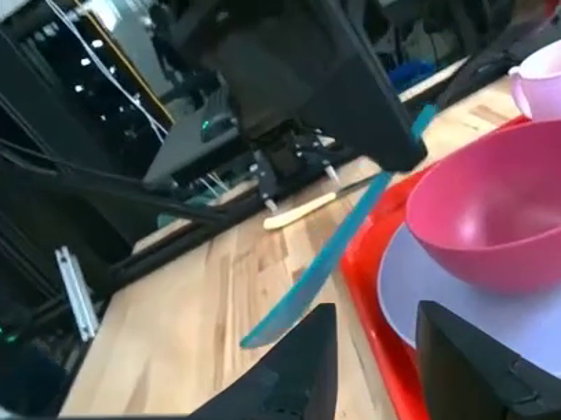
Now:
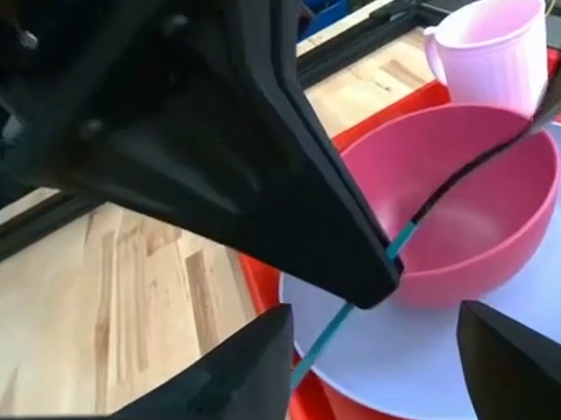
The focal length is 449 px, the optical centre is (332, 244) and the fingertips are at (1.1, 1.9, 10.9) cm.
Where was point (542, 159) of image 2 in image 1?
out of view
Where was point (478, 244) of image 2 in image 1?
[543, 229]
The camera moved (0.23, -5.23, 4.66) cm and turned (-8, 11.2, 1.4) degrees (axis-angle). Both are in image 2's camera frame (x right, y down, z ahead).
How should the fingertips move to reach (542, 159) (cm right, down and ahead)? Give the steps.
In image 1: out of view, so can't triangulate
Depth: about 25.2 cm
Right of the camera = (x - centre x) * depth / focal length = (542 - 332) * 25.2 / 449 = 11.8 cm
Down from the camera = (y - centre y) * depth / focal length = (159 - 244) * 25.2 / 449 = -4.8 cm
From the fingertips = (right, down, depth) - fingertips = (11.8, -4.8, 25.2) - (1.1, 1.9, 10.9) = (10.7, -6.7, 14.3) cm
Would closing now pinch that exact spot? no
